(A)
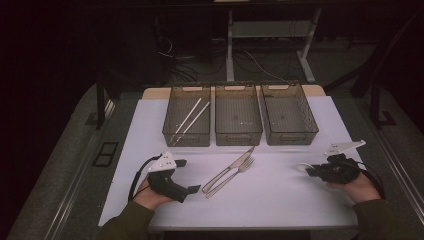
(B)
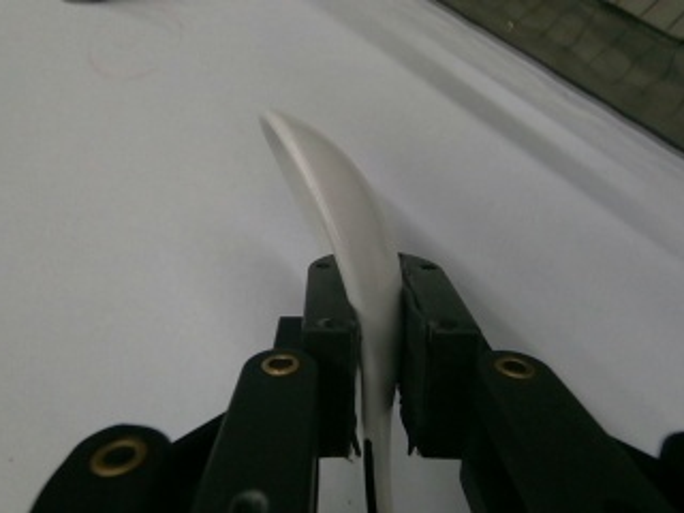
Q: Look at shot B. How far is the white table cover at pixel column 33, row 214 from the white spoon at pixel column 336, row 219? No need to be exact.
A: 12 cm.
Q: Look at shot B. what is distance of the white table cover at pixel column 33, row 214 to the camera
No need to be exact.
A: 16 cm.
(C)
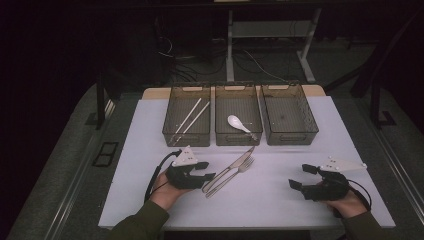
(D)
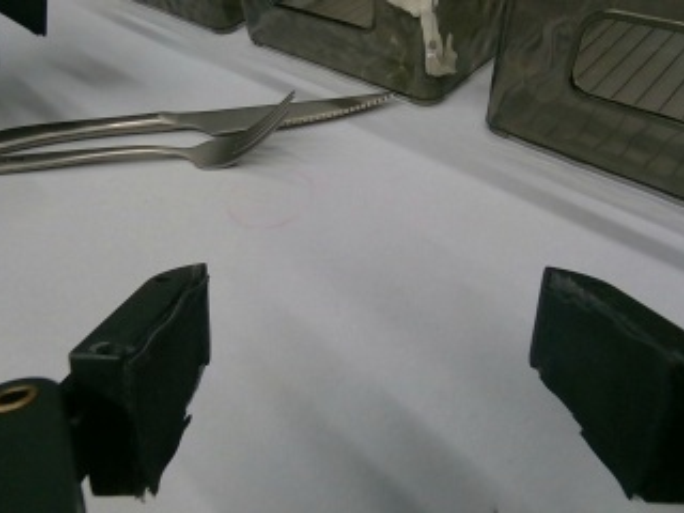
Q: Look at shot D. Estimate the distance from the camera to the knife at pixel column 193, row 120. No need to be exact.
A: 25 cm.
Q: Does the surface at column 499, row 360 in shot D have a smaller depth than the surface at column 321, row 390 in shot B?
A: No.
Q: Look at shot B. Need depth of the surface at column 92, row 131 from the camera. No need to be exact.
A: 17 cm.
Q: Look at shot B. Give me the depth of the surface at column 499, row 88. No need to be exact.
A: 16 cm.
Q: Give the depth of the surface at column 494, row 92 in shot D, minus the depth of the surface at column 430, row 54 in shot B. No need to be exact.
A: 4 cm.
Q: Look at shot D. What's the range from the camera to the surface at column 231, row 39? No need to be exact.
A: 31 cm.
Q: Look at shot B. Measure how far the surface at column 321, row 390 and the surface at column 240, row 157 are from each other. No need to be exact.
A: 11 cm.
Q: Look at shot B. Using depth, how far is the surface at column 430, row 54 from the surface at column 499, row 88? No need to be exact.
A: 3 cm.
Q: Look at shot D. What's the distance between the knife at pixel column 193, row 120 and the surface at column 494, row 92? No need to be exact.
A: 15 cm.
